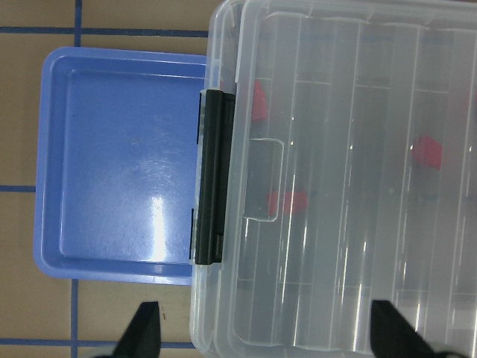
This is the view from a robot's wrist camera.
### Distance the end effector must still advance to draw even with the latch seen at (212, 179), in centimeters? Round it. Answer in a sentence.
Along where the gripper points, the separation between its tips and the latch seen at (212, 179) is 20 cm.

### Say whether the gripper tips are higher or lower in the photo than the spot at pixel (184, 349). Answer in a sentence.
The gripper tips are higher in the photo.

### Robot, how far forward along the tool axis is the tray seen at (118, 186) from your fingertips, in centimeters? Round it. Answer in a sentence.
In the gripper's forward direction, the gap from the tips to the tray seen at (118, 186) measures 36 cm.

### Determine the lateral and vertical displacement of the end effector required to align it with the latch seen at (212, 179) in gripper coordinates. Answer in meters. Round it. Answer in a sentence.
The gripper should go 0.04 m to the left and 0.04 m up.

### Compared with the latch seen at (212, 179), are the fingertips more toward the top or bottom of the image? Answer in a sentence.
The fingertips are closer to the bottom edge than the latch seen at (212, 179).

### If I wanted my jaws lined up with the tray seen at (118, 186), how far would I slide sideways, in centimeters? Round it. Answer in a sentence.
To line the gripper up with the tray seen at (118, 186), it needs to move 20 cm to the left.

